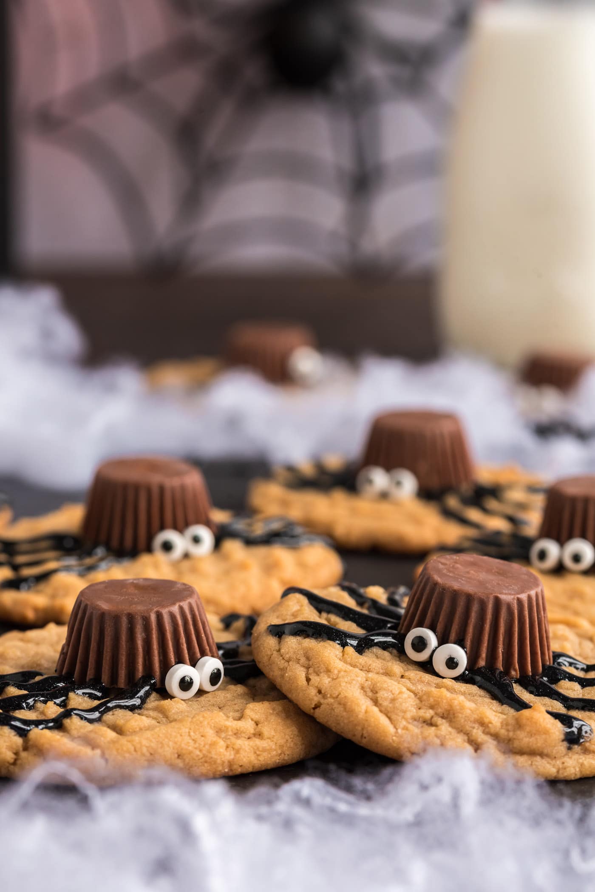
Jaw opening for the chocolate peanut butter cup at (134, 631), in centimetres? Round it.
3 cm
How big is the spider cookie at (403, 489) along its longest side, in centimetres? Round it.
8 cm
How far from the camera would you say the spider cookie at (403, 489) is, in centimetres? Round it.
44 cm
Give me the range from the camera to the chocolate peanut butter cup at (134, 631). Use centimetres. Round it.
32 cm
